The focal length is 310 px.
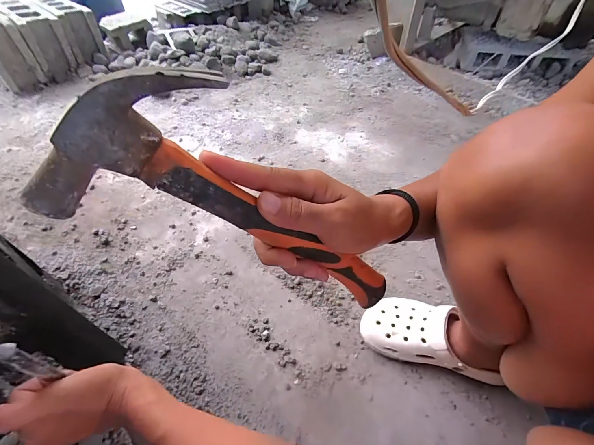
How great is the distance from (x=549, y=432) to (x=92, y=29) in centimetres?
169.6

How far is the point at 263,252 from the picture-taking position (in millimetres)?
231

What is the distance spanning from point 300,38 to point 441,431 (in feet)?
5.269

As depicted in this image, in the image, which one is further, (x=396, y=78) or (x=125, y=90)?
(x=396, y=78)

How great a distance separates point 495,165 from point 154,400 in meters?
0.331

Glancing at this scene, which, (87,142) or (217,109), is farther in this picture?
(217,109)

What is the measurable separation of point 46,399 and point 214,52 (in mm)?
1333

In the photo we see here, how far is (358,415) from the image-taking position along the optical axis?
47.5 centimetres

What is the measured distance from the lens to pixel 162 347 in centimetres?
57.3

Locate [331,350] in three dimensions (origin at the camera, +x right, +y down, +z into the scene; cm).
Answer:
(6.1, 22.6, 54.2)

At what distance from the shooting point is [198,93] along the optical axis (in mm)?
1108

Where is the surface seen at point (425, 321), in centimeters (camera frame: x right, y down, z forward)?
(20.9, 16.1, 50.0)

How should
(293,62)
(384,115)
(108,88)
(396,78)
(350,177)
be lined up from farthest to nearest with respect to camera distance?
(293,62) → (396,78) → (384,115) → (350,177) → (108,88)

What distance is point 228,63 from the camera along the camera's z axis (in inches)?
49.20

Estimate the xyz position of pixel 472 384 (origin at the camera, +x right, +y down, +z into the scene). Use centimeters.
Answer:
(28.2, 26.0, 49.4)

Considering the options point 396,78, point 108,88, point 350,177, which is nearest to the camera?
point 108,88

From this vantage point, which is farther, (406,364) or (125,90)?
(406,364)

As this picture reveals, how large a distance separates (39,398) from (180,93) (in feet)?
3.585

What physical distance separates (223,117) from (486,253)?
1.006 meters

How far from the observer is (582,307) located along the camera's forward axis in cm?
21.0

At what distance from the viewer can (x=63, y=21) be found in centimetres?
113.2

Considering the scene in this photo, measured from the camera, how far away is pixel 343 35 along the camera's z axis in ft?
5.140

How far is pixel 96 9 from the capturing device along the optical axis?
1514 mm
